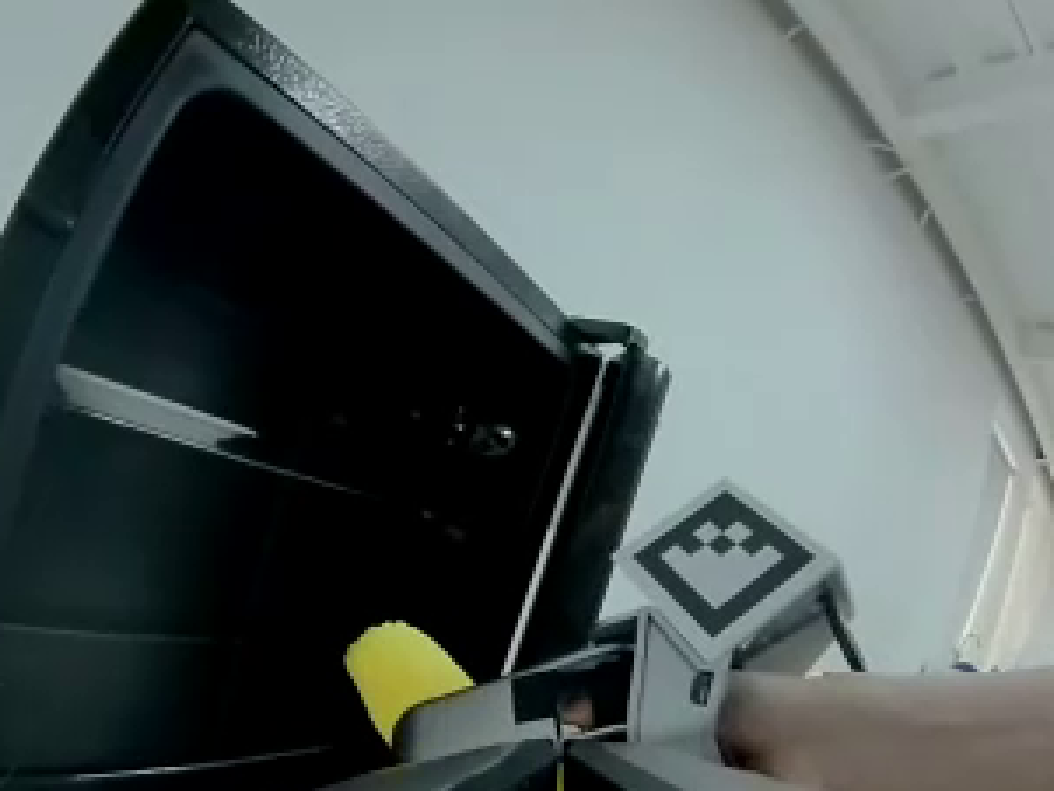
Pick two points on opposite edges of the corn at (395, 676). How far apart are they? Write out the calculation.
Real size ≈ 4.8 cm
Endpoints: (362, 702), (437, 644)
Apparent size = sqrt((437 - 362)^2 + (702 - 644)^2) = 95 px
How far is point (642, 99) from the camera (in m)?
1.184
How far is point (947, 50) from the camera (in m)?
1.381
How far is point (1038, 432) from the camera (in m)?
3.135
